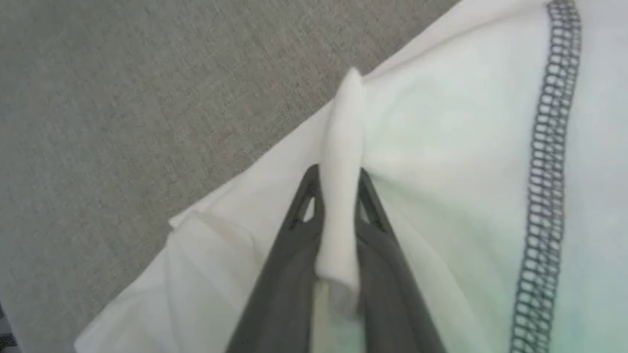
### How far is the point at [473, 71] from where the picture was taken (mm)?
about 115 millimeters

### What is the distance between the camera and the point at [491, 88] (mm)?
about 115 millimeters

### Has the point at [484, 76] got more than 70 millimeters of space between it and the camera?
yes

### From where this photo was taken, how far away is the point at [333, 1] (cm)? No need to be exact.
about 14 centimeters

